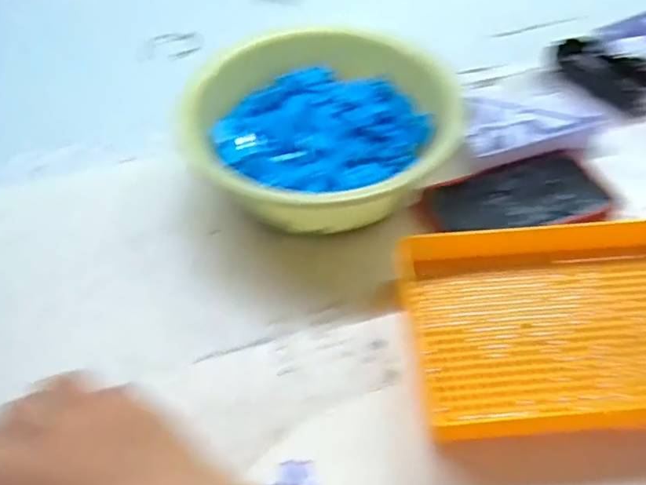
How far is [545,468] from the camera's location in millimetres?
351

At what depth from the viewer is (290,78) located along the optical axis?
0.542 meters

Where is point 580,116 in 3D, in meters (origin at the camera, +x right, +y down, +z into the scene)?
(0.248, -0.122, 0.536)

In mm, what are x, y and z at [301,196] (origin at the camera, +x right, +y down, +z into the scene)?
(-17, -36, 433)

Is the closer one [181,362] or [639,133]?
[181,362]

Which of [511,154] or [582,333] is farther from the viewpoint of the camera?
[511,154]

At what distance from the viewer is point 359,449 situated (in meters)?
0.359

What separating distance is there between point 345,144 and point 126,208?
208mm

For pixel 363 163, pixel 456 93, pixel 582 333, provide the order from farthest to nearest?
pixel 363 163, pixel 456 93, pixel 582 333

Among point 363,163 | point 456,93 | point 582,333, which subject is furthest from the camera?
point 363,163

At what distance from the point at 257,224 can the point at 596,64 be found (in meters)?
0.413

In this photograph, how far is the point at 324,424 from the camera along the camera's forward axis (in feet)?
1.219

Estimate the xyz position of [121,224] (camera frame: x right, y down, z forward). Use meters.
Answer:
(-0.179, -0.016, 0.496)

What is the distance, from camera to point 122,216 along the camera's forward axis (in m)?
0.502

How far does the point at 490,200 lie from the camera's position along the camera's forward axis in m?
0.495

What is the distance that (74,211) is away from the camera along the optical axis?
507mm

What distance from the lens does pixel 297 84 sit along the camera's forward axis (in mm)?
539

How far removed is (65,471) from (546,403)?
0.283m

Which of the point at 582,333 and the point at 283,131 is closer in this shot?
the point at 582,333

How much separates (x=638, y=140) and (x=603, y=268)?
17.9 cm

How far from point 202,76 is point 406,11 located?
0.388m

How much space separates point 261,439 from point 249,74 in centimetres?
32.4

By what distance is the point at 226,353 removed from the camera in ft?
1.350
